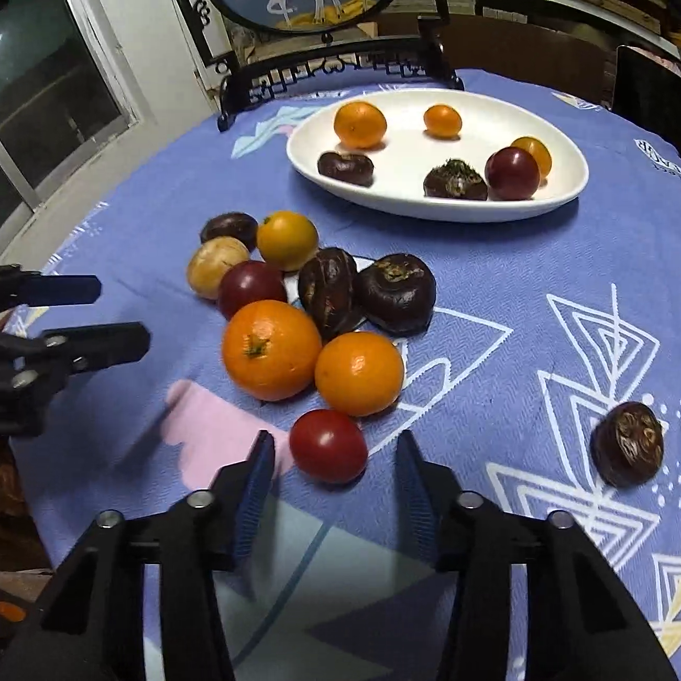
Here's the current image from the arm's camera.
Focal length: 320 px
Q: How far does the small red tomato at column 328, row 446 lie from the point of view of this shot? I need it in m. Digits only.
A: 0.115
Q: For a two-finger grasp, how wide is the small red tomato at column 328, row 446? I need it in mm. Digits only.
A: 30
